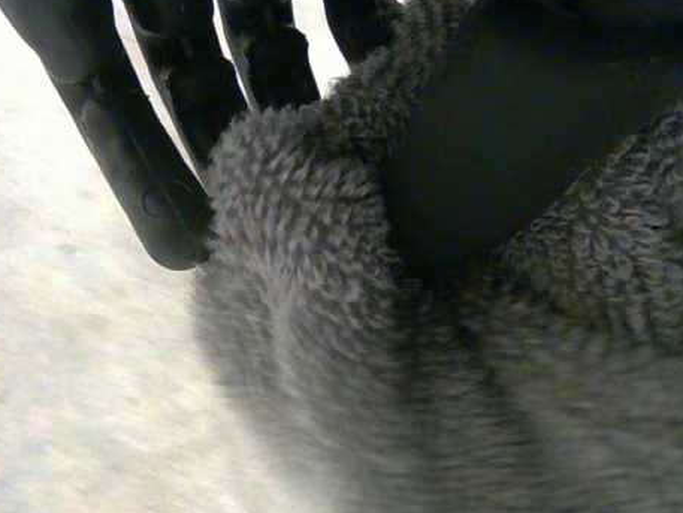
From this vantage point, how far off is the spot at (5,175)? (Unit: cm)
It's about 60.1 cm away.
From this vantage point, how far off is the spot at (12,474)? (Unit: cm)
It's about 54.1 cm away.
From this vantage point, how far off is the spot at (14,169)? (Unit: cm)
It's about 60.5 cm away.
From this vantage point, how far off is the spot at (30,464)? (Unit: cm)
It's about 54.8 cm away.
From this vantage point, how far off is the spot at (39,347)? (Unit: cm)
It's about 57.3 cm away.
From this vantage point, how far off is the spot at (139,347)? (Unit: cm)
It's about 60.0 cm away.
